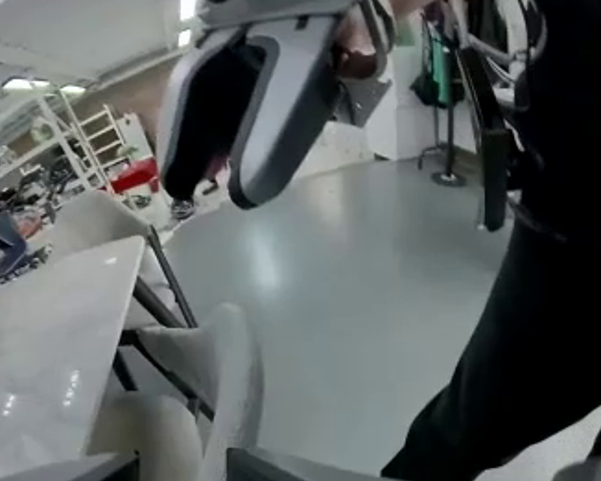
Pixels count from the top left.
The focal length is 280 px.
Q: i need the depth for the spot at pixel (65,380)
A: 241 millimeters
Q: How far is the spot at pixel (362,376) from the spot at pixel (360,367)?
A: 48 millimeters
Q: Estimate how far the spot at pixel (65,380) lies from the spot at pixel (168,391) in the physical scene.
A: 977 millimeters
